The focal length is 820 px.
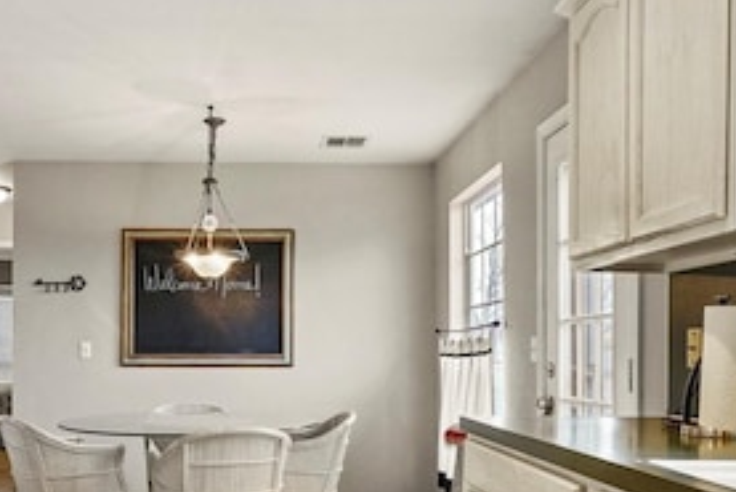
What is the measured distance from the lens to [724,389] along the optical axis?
6.41ft

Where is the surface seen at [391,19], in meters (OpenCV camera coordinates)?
(0.07, -0.87, 3.38)

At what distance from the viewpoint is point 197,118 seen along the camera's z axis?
181 inches

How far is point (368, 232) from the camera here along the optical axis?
5800 mm

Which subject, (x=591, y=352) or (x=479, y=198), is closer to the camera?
(x=591, y=352)

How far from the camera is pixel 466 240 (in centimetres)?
529

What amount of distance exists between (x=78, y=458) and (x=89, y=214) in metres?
2.37

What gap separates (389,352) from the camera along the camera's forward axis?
5.73m

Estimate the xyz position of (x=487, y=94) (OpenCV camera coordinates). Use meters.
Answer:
(0.58, -0.74, 4.36)

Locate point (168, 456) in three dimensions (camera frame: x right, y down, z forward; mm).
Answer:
(-850, 892, 3323)

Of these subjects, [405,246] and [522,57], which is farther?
[405,246]

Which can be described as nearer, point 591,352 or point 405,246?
point 591,352

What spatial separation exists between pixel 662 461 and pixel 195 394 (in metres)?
4.42

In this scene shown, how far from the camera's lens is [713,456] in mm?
1621

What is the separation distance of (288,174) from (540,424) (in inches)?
151

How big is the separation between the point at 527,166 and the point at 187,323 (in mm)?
2716

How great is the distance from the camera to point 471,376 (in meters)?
4.38

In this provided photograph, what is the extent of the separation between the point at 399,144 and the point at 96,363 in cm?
250

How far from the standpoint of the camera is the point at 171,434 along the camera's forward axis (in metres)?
3.61

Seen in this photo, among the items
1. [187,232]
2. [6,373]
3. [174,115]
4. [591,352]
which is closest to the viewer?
[591,352]

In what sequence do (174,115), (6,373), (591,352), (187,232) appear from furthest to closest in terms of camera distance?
(6,373) → (187,232) → (174,115) → (591,352)

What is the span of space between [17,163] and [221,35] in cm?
276

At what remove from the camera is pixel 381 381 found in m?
5.70
